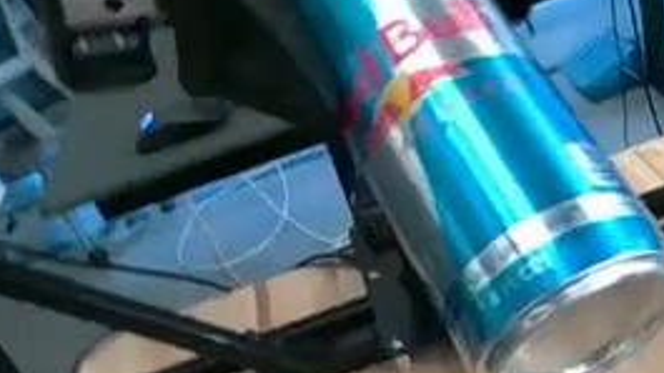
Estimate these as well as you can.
The distance from the spot at <657, 163> to the blue can located at <479, 156> is sixty-seven centimetres.
Depth-wise, of the spot at <78, 158> and the blue can located at <479, 156>, the nearer is the blue can located at <479, 156>.
From the spot at <78, 158> to the spot at <635, 163> it is seventy-two centimetres.
